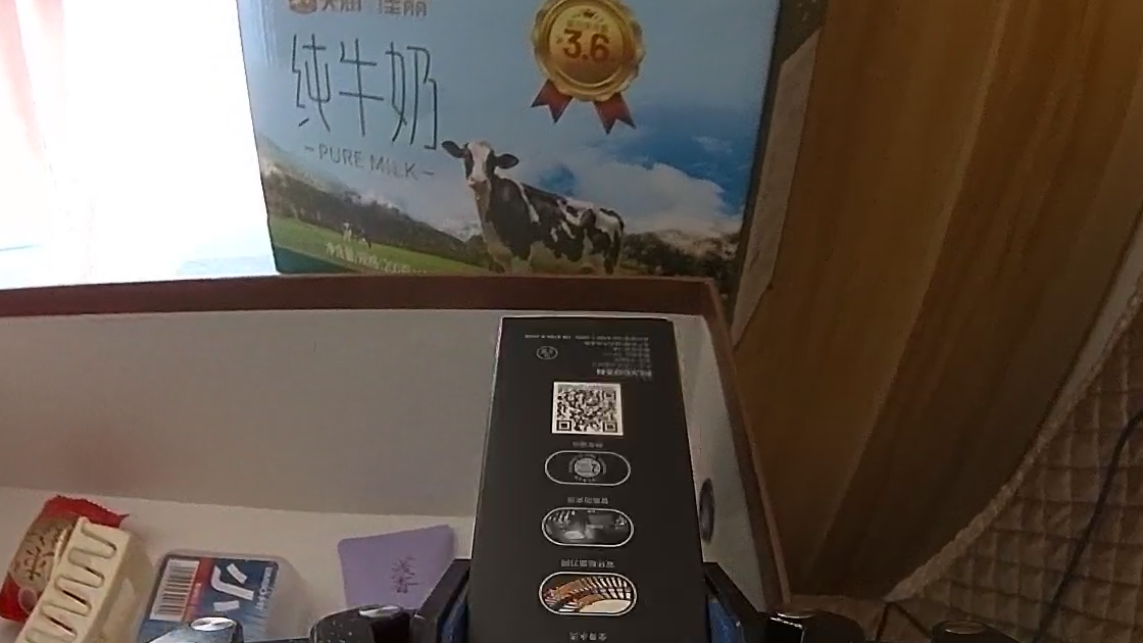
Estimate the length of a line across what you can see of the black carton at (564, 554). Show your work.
Physical size ≈ 3.8 cm
Edges: (473, 554), (700, 554)
Size in pixels = 700 - 473 = 227 px
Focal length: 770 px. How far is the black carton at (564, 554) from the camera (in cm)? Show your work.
Distance = focal length · physical size / size in pixels = 770 · 3.8 / 227 = 12.9 cm
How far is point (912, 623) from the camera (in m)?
0.60
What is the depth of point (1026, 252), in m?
0.54
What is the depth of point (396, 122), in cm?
33.4
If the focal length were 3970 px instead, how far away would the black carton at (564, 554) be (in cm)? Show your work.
Distance = focal length · physical size / size in pixels = 3970 · 3.8 / 227 = 66.5 cm
